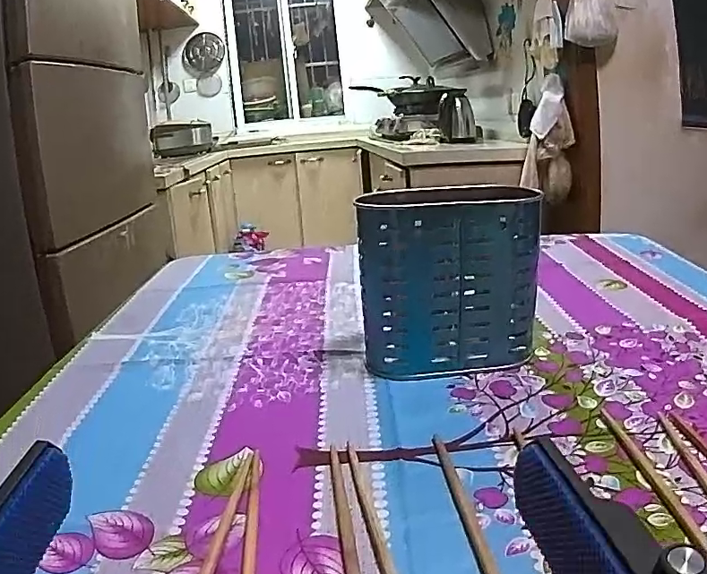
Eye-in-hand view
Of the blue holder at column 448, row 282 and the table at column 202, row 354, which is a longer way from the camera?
table

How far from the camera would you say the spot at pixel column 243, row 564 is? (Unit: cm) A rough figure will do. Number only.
26

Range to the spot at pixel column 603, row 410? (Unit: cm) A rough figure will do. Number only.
37

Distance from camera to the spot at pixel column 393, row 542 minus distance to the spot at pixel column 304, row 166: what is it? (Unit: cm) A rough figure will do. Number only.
-297

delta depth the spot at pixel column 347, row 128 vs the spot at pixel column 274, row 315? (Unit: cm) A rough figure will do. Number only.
288

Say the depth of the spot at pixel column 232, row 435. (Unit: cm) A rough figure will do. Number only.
38

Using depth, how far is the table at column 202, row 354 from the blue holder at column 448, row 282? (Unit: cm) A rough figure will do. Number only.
25

